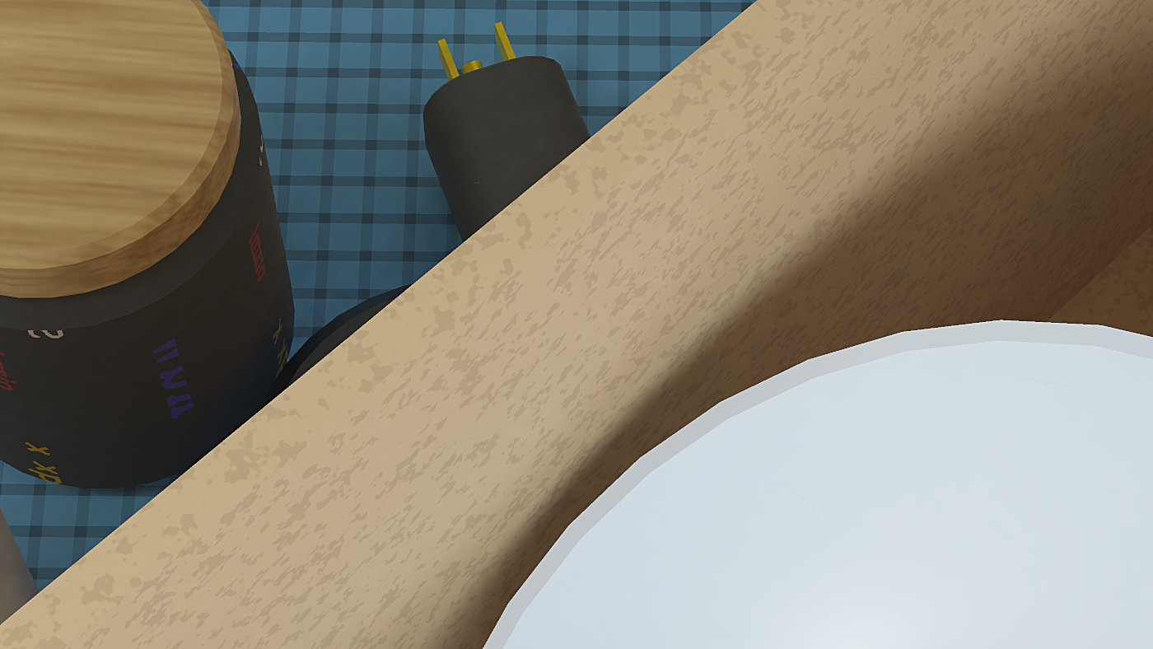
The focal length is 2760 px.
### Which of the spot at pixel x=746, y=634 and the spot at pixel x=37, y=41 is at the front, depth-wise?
spot at pixel x=746, y=634

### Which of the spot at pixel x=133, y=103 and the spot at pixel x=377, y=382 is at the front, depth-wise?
spot at pixel x=377, y=382

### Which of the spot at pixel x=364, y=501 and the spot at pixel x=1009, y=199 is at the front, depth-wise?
spot at pixel x=364, y=501

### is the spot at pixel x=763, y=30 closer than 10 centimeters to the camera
Nope

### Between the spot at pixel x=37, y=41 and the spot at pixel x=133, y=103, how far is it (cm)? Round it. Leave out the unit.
2

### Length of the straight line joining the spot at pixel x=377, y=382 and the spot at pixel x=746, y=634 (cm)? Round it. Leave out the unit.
10

